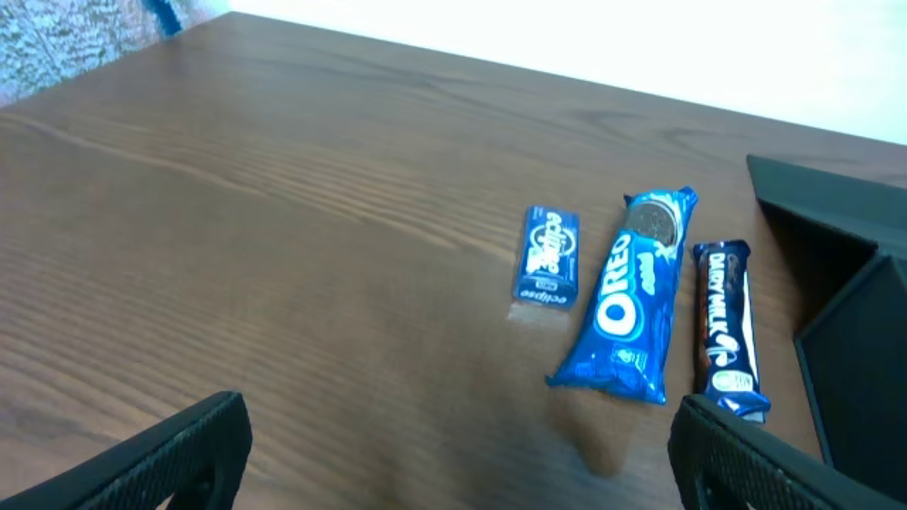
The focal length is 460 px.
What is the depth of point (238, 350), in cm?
26.1
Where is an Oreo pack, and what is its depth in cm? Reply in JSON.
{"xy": [632, 295], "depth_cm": 25.9}
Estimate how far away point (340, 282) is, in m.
0.303
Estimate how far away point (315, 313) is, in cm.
28.3
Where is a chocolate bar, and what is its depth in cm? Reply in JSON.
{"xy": [727, 329], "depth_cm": 26.5}
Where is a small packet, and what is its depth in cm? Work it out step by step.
Position in the image: (546, 255)
Opposite edges: (521, 253), (577, 262)
Size in the image = √((577 − 521)² + (262 − 253)²) = 57 px
Actual size ≈ 3.7 cm
Distance from the camera = focal length × actual size ÷ size in the image = 460 × 3.7 ÷ 57 = 29.9 cm
